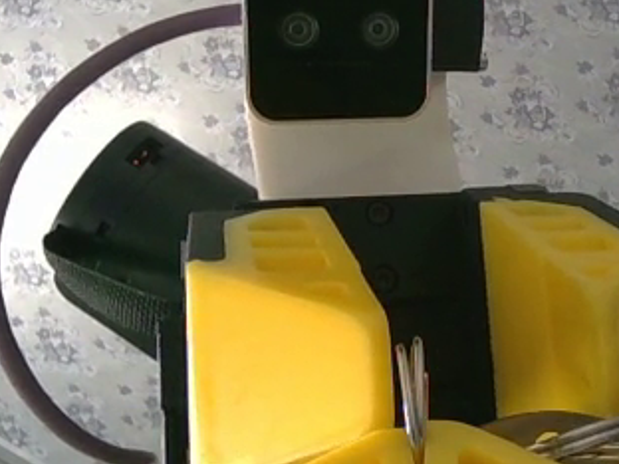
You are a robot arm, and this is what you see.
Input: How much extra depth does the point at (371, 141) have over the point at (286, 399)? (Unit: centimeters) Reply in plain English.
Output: 8.2 cm.
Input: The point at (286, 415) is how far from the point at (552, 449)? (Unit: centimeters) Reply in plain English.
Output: That's roughly 3.6 cm.
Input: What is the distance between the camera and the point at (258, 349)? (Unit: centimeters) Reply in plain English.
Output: About 10.7 cm.
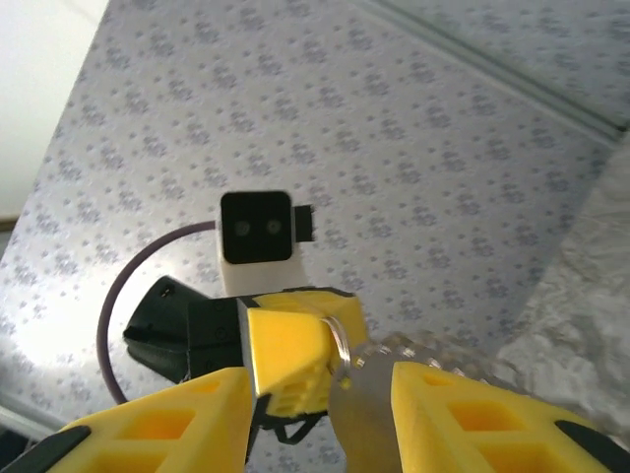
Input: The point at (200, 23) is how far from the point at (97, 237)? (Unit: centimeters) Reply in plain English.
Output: That's roughly 45.6 cm.
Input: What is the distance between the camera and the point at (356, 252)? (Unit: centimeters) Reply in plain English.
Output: About 74.8 cm.
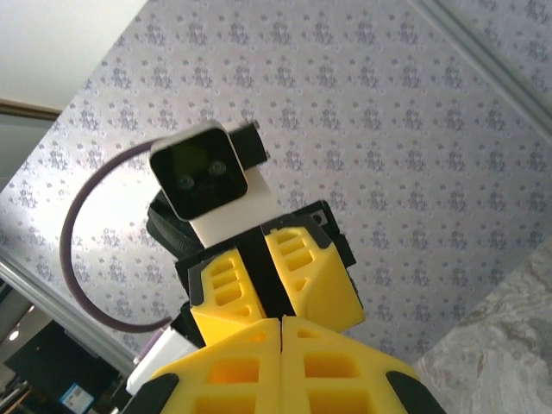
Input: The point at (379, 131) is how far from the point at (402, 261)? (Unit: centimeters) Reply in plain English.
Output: That's roughly 29.4 cm.
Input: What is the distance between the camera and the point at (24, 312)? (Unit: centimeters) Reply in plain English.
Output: About 454.2 cm.
